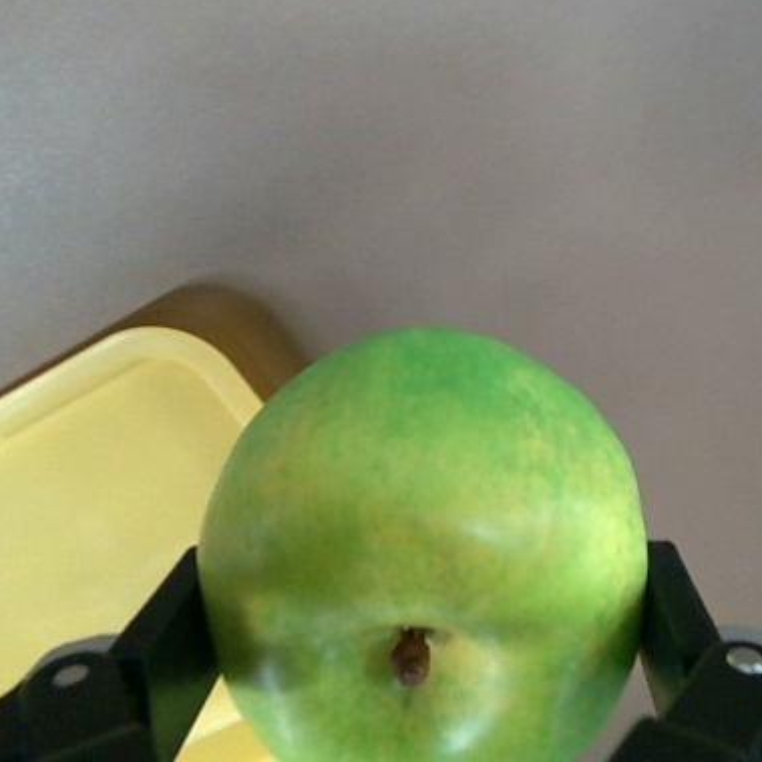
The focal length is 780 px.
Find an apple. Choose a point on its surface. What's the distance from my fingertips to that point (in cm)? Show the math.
Where the fingertips would meet: pixel (432, 565), depth ≈ 16.4 cm
Apple: pixel (423, 551), depth ≈ 11.5 cm
Ahead = object depth - fingertip depth = 11.5 - 16.4 = -4.9 cm
Right of the fingertips ≈ 0.2 cm
Down from the fingertips ≈ -2.0 cm
Distance = sqrt(ahead^2 + right^2 + down^2) = sqrt((-4.9)^2 + 0.2^2 + (-2.0)^2) = 5.3 cm
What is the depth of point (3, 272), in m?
0.335
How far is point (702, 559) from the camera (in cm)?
42.5
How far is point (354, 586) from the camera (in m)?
0.115
